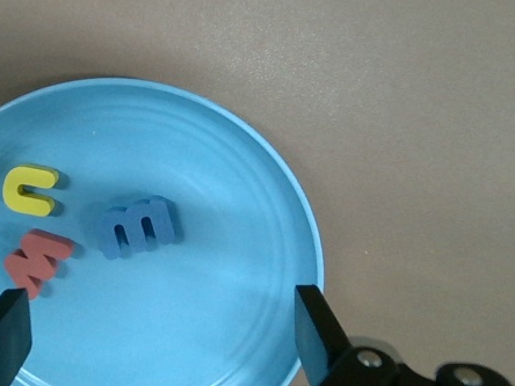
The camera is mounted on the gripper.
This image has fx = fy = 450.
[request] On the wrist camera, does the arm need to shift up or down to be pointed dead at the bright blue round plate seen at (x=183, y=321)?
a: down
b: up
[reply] a
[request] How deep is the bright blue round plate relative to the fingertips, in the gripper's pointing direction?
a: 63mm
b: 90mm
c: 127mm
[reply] a
